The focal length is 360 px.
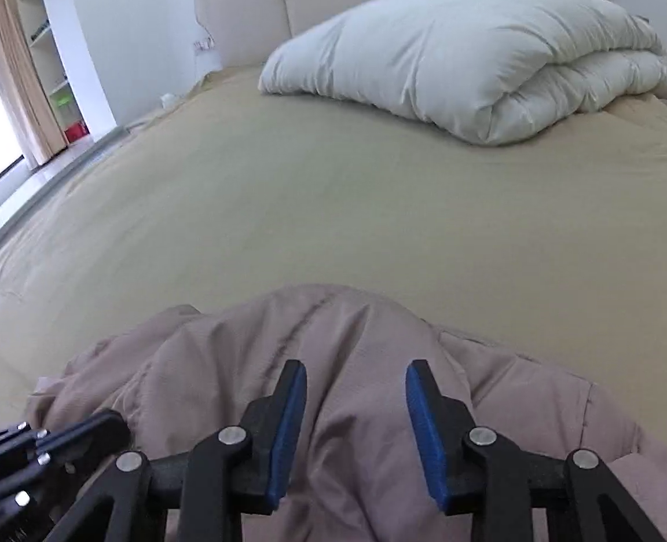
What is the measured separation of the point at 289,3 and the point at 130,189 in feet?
3.978

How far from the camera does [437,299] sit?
28.2 cm

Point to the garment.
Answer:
(352,339)

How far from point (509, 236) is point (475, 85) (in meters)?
0.235

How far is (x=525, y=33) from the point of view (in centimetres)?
37.2

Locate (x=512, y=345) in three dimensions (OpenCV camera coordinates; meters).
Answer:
(0.131, 0.054, 0.233)

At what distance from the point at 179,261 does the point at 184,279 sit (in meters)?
0.042

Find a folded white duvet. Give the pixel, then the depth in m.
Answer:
[468,55], 0.399 m

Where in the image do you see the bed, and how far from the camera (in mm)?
(293, 199), 452 mm

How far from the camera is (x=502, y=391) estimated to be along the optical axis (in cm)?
17.3

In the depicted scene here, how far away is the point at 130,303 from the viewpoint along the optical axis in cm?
36.9

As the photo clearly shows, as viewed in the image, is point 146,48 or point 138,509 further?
point 146,48

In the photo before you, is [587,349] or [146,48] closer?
[587,349]

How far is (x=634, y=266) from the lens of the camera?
9.71 inches

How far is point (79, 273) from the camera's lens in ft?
1.487

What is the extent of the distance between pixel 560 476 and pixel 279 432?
7.0 centimetres

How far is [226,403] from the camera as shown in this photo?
0.611ft

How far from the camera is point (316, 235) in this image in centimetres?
38.2

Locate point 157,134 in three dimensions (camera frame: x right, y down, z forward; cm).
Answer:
(-56.8, -43.9, 98.4)

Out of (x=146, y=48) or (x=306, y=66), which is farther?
(x=146, y=48)
